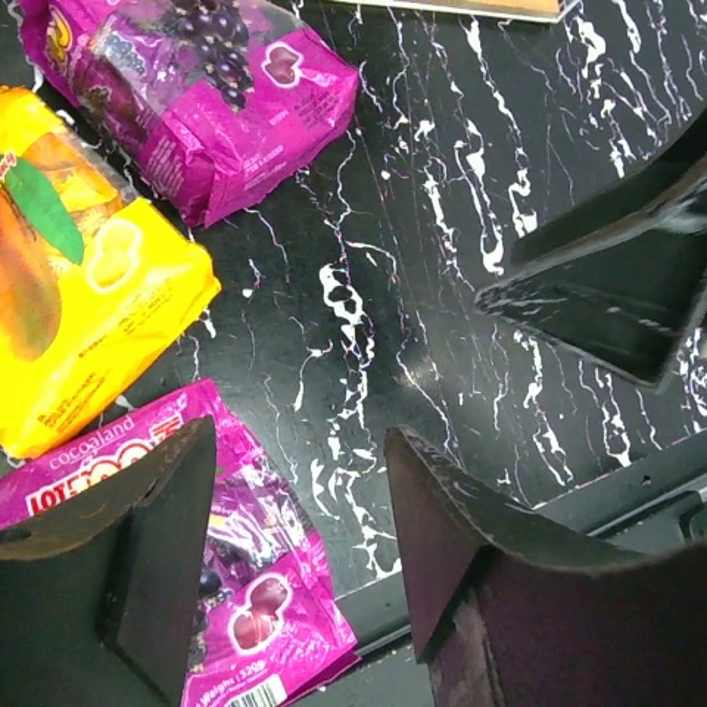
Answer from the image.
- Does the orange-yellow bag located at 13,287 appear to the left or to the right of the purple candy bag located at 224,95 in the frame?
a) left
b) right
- a
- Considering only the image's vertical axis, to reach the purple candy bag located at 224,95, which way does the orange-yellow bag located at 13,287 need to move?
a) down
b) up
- b
